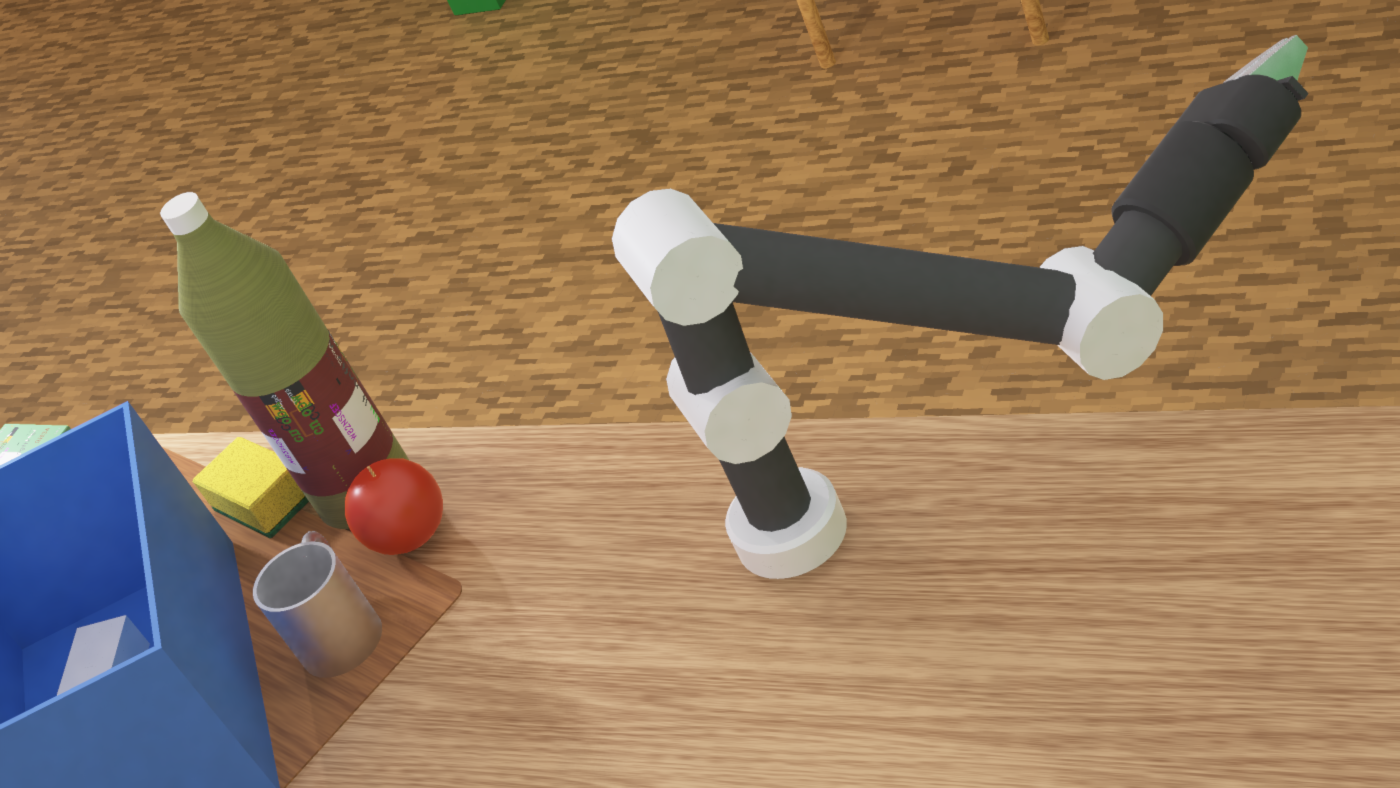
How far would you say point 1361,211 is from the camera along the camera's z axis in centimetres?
261.0

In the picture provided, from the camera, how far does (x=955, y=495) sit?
1376 millimetres

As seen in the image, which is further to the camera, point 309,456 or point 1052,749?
point 309,456

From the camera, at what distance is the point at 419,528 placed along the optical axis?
1499 millimetres

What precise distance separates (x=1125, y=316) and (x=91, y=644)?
2.775ft

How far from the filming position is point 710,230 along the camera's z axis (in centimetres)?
120.3

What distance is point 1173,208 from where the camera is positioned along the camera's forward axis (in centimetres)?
126.3

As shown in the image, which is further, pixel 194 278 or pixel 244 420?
pixel 244 420

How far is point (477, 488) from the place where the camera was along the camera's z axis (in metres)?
1.57

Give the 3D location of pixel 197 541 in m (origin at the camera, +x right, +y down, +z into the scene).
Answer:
(-0.395, 0.116, 1.511)

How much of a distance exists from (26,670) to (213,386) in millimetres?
1718

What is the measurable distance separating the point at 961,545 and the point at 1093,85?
184.2 cm

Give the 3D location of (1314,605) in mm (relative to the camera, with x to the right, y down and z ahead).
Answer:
(384, 132, 1201)

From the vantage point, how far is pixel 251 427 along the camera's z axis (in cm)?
314.1

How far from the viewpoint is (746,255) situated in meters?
1.22

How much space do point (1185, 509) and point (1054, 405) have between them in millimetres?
1259

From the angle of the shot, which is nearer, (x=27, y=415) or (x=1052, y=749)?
(x=1052, y=749)
